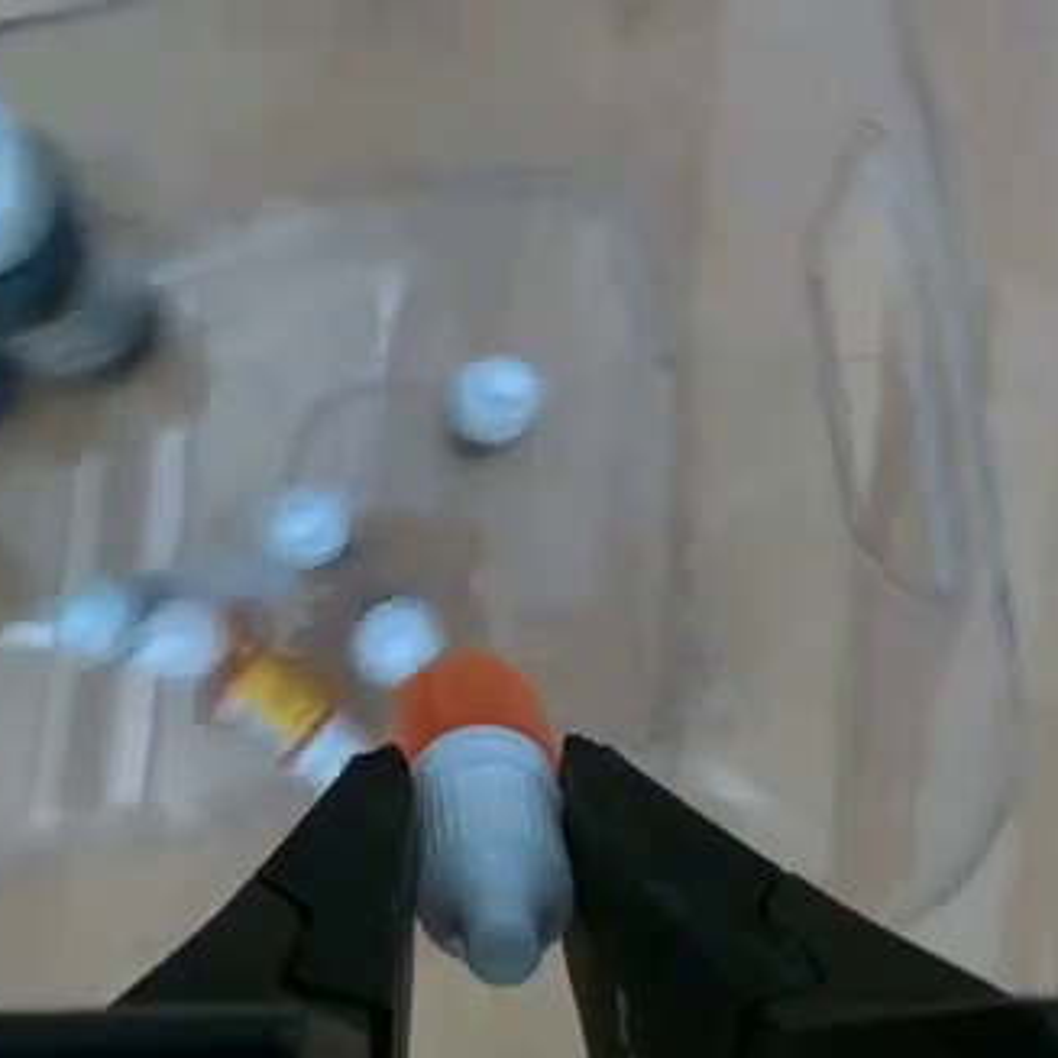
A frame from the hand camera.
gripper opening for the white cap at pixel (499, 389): 19 mm
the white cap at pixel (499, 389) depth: 217 mm
